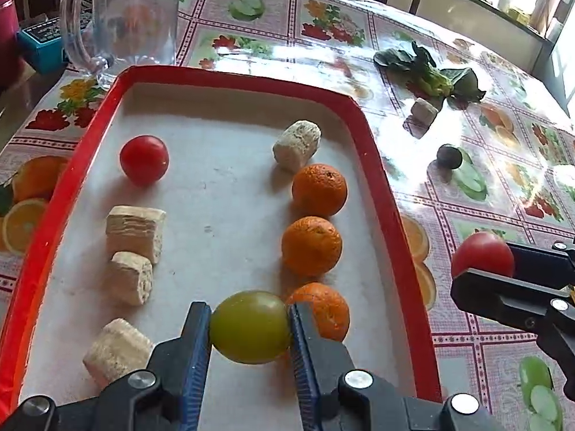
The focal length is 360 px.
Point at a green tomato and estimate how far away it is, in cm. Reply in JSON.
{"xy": [249, 328], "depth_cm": 10.8}
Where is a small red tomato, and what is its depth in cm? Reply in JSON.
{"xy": [143, 158], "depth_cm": 21.4}
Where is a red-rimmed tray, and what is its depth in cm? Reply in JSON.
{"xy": [376, 168], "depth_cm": 24.8}
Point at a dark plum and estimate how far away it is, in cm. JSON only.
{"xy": [449, 156], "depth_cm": 29.8}
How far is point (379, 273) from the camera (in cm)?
21.5
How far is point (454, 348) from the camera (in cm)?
18.9
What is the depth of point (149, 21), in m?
0.26
